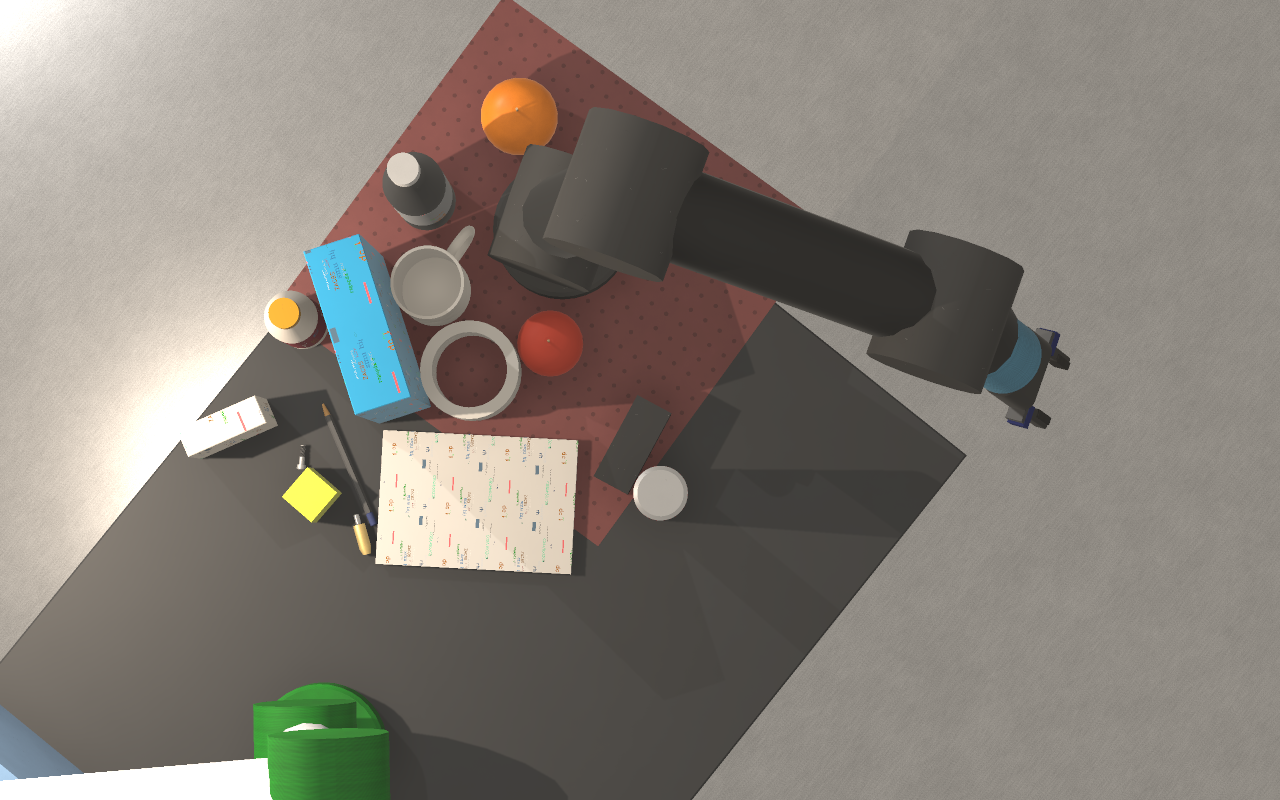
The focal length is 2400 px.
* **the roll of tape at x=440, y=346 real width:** 0.3ft
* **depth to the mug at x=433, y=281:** 8.1ft
